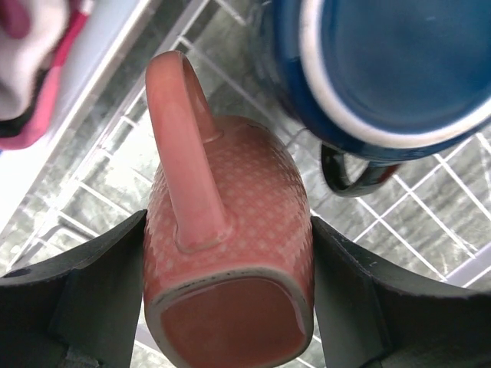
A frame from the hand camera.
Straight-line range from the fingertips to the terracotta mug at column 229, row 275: 6.5 cm.
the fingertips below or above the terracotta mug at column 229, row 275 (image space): Above.
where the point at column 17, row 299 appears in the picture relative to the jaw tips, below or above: Below.
